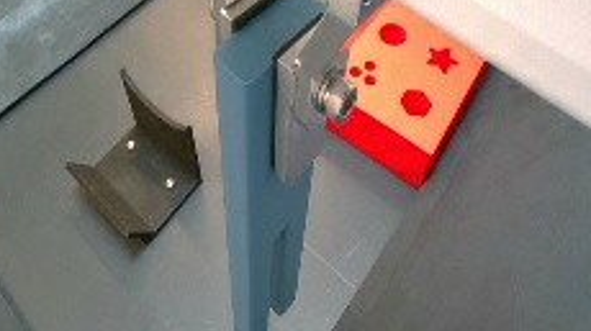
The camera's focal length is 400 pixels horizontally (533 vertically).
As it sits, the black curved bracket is 55 millimeters tall.
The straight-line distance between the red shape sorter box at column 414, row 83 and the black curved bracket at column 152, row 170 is 326 millimeters.
